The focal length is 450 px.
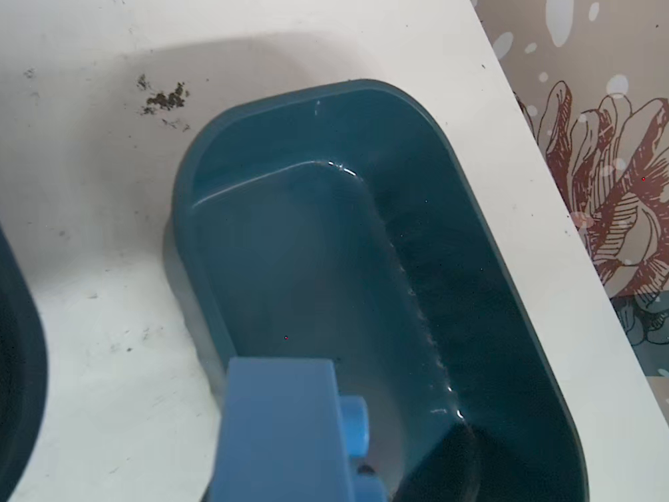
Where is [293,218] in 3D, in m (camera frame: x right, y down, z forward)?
(-0.025, -0.018, 0.255)

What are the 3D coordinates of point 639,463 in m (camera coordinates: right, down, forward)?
(0.251, 0.165, 0.410)

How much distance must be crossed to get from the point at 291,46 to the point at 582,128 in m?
0.328

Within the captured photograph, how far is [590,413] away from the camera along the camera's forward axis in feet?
1.269

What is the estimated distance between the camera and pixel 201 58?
0.248m

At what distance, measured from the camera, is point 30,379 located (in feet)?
0.385

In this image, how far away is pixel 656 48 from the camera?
0.406m

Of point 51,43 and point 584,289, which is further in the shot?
point 584,289

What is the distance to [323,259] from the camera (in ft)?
0.857

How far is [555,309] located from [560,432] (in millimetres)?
157

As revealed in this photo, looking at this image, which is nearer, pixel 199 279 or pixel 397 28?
pixel 199 279

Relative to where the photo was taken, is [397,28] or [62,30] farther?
[397,28]

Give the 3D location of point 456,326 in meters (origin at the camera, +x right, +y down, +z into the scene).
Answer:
(0.071, 0.041, 0.280)

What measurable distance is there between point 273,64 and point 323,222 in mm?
100

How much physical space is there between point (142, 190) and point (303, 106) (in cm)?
8.7

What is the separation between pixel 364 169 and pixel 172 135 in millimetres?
117

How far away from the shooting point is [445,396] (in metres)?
0.292

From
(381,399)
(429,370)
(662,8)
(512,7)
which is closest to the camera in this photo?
(381,399)

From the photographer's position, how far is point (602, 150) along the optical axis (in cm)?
46.6

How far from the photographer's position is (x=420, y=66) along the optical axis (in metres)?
0.365

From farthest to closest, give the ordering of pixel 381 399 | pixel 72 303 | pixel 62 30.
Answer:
pixel 381 399
pixel 62 30
pixel 72 303

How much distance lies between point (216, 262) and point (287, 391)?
0.155 meters

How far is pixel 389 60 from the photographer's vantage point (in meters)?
0.345
